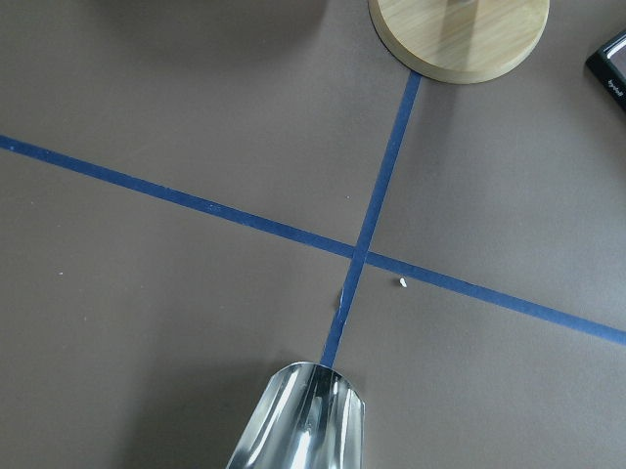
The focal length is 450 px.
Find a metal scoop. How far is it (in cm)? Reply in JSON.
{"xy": [305, 425], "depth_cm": 31.8}
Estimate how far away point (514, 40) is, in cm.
36.5
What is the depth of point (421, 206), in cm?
35.8
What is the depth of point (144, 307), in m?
0.34
